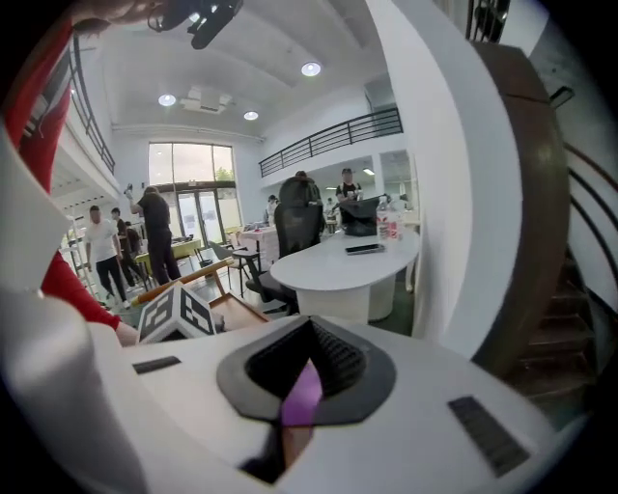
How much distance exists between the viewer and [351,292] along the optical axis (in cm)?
42.4

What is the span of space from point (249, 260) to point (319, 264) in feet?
1.797

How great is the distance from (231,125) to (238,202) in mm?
2734

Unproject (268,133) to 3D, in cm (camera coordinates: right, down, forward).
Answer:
(-156.0, -412.5, 456.1)

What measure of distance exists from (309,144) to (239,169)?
2.633 metres

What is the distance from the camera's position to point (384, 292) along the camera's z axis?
1.099m

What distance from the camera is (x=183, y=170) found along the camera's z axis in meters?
3.384

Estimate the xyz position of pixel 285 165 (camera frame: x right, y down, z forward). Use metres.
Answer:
(-0.866, -2.679, 4.563)

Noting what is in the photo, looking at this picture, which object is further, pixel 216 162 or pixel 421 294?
pixel 216 162

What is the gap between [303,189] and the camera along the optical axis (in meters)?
0.816

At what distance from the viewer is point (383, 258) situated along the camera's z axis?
1.576ft

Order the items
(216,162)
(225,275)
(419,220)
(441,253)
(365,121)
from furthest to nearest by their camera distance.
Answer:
1. (216,162)
2. (365,121)
3. (225,275)
4. (419,220)
5. (441,253)

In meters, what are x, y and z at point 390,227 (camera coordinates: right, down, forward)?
(0.279, -0.060, 0.473)

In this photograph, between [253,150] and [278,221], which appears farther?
[253,150]

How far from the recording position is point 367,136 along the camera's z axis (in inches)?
120.57

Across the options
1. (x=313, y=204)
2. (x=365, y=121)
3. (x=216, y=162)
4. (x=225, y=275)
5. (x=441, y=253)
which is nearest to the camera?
(x=441, y=253)

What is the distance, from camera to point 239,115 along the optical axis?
388.9 cm

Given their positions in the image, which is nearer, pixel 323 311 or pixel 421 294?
pixel 323 311

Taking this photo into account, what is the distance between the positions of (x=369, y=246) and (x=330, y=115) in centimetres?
455.9

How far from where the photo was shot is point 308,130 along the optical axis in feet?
12.405

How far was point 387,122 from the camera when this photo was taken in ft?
8.672

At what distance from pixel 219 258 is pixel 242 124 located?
5.375 metres

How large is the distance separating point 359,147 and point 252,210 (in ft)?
13.612
